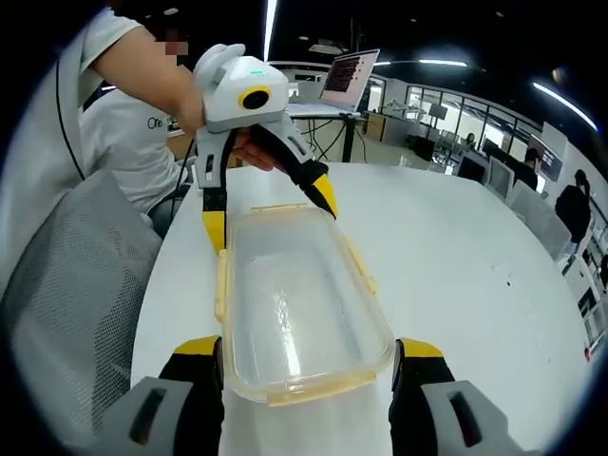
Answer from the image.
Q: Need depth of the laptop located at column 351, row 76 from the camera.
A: Close to 489 mm.
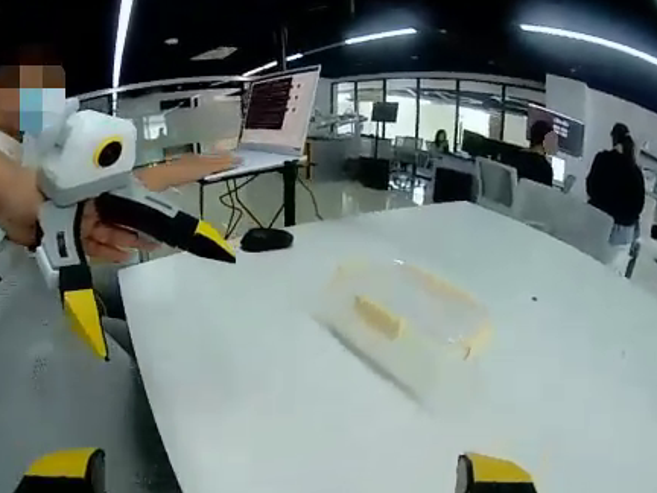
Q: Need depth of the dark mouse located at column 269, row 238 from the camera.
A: Close to 605 mm.
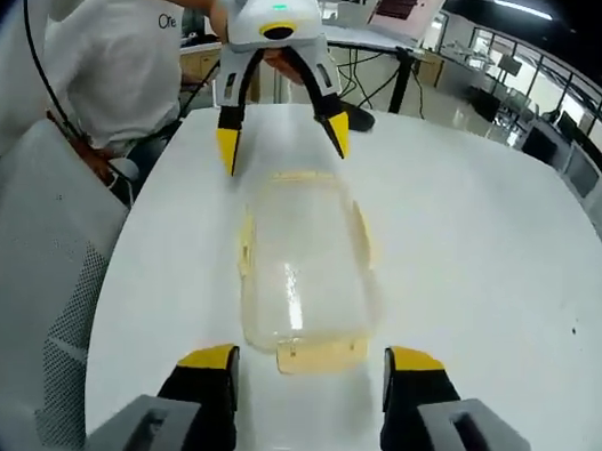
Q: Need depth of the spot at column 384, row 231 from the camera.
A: Close to 239 mm.
